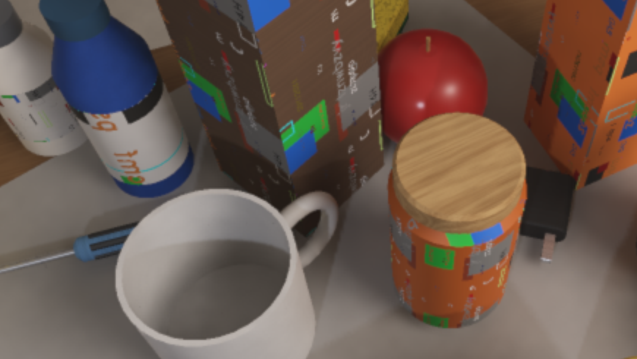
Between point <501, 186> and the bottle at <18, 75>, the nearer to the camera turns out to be point <501, 186>.
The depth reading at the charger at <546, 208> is 17.5 inches.
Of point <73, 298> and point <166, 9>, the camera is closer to point <166, 9>.
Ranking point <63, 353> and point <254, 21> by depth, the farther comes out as point <63, 353>.
